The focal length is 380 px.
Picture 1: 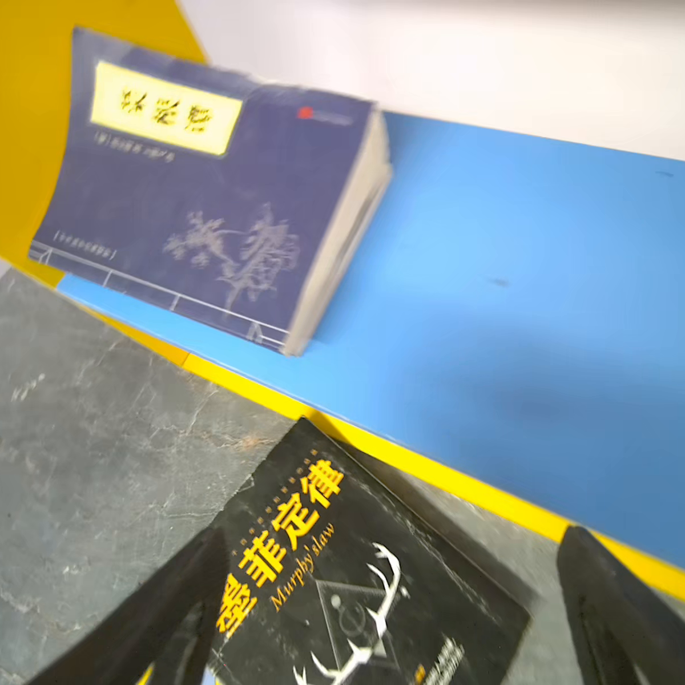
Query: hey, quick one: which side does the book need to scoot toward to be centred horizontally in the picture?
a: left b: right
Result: b
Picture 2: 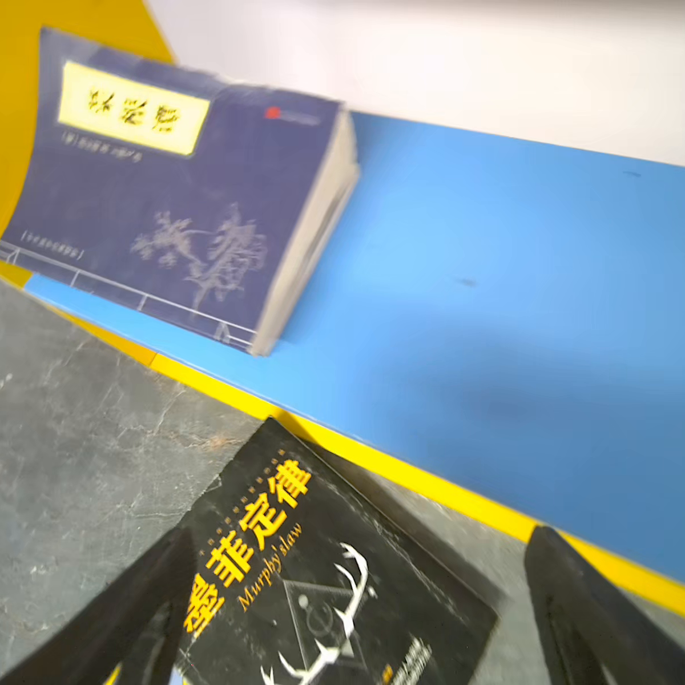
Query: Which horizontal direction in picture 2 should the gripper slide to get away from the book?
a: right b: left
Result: a
